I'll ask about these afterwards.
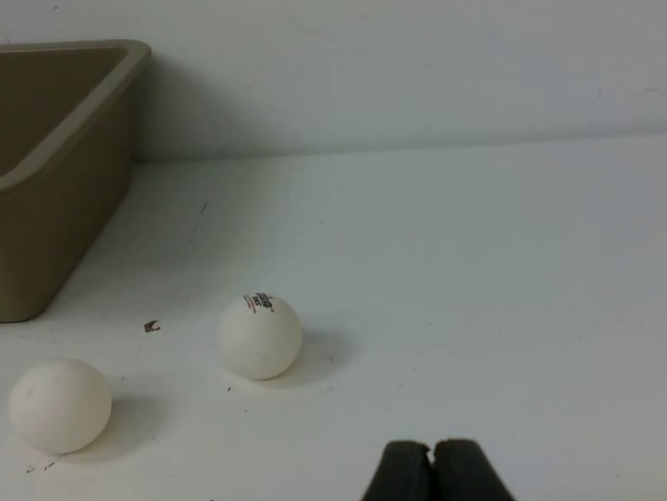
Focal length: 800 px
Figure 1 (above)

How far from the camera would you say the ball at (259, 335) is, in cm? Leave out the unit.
35.9
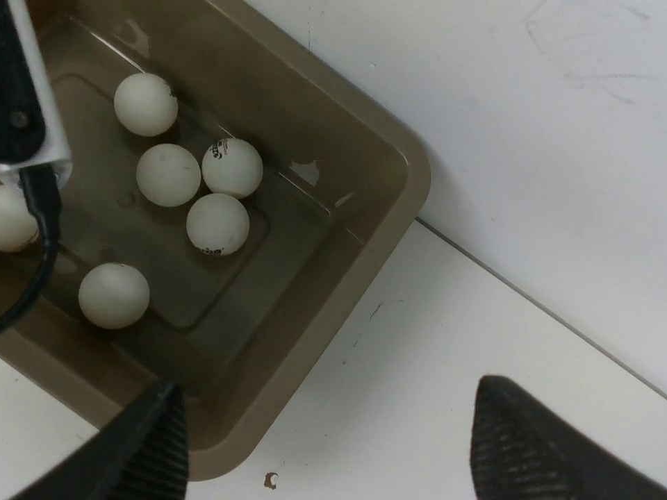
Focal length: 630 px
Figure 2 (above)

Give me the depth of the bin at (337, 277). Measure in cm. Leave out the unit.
35.5
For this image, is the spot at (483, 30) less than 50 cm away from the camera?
Yes
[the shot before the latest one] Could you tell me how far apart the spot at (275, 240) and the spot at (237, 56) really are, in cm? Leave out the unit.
15.1
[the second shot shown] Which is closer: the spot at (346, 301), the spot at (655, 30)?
spot at (655, 30)
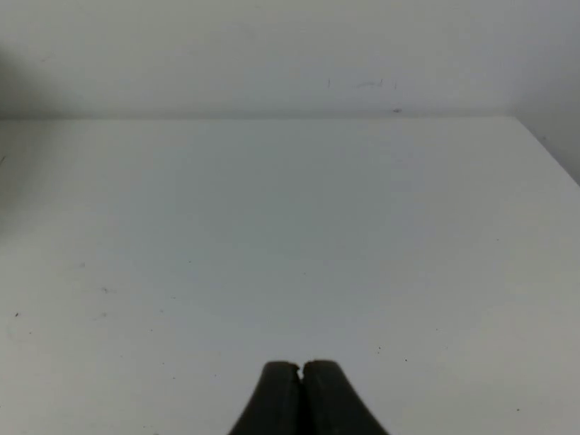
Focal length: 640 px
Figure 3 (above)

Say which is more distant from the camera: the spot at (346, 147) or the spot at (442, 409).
spot at (346, 147)
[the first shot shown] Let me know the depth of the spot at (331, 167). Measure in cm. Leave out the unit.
57.4
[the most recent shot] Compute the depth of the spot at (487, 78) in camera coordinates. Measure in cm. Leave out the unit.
59.9
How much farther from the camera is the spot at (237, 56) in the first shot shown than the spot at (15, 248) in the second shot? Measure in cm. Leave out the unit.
18.9
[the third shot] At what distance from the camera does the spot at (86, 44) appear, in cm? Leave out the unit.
54.6
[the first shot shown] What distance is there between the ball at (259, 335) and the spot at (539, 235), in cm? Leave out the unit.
19.2
